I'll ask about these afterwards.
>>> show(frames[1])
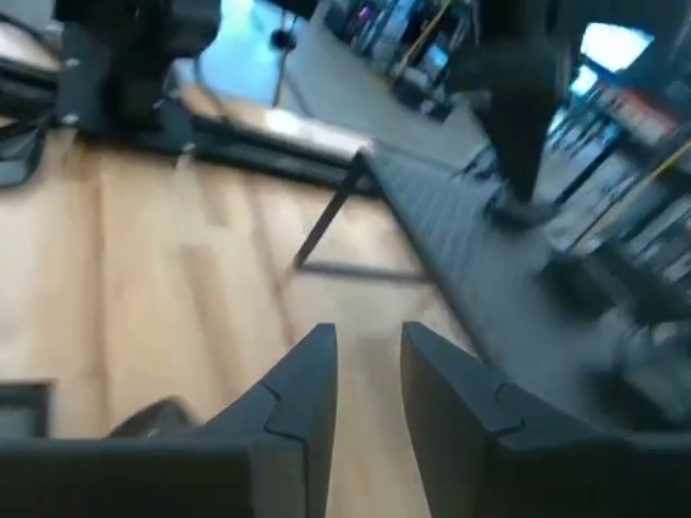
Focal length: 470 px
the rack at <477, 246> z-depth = 365 mm
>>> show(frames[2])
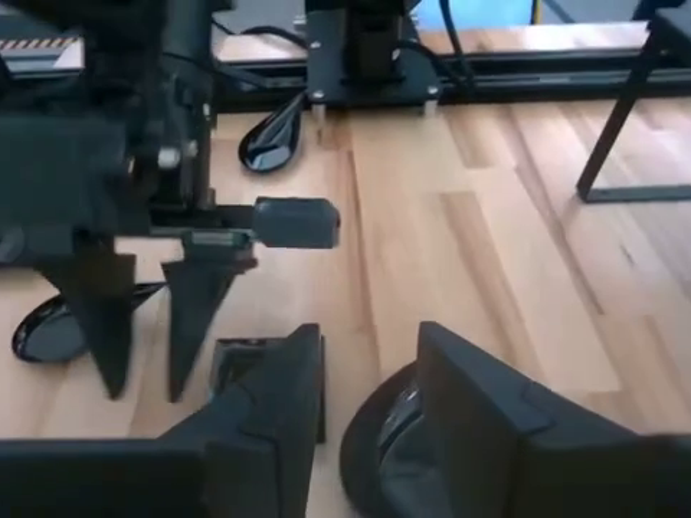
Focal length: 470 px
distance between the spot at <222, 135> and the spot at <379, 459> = 323 mm
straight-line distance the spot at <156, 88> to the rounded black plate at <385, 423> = 183 mm
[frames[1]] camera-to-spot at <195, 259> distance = 393 mm
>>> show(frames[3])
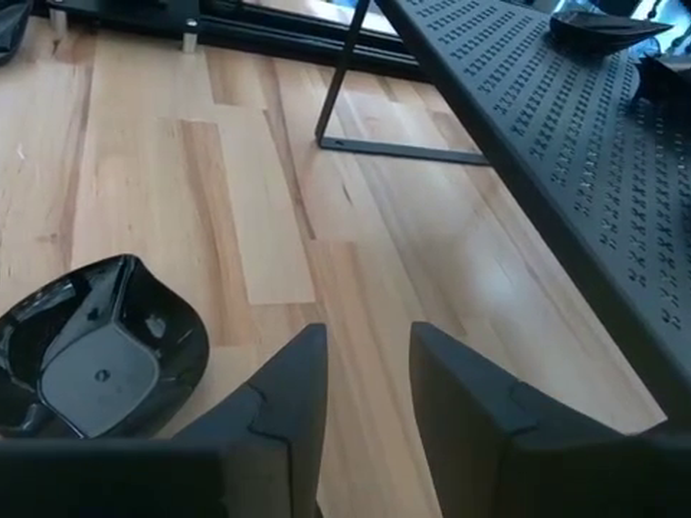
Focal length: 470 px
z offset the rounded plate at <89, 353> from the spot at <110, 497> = 179 mm
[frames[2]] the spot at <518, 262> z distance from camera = 328 mm
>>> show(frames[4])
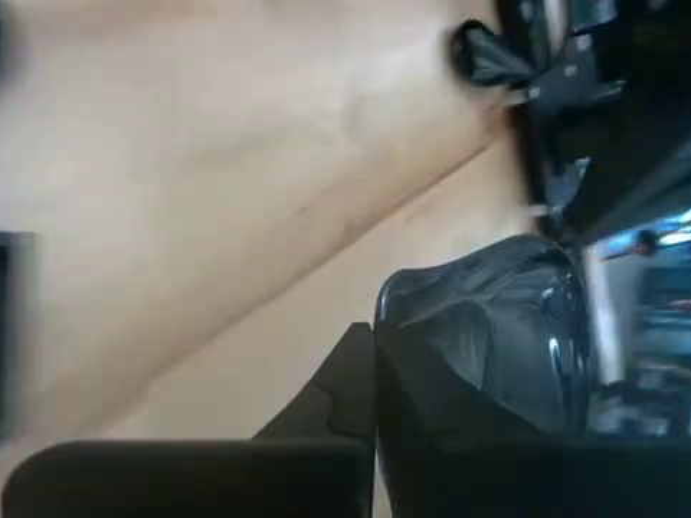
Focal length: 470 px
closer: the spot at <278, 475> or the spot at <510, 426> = the spot at <278, 475>
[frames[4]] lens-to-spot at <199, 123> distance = 195 mm
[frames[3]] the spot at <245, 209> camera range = 314 mm
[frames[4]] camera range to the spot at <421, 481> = 68 mm
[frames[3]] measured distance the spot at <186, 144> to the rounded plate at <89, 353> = 179 mm
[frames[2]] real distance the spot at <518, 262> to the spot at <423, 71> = 232 mm
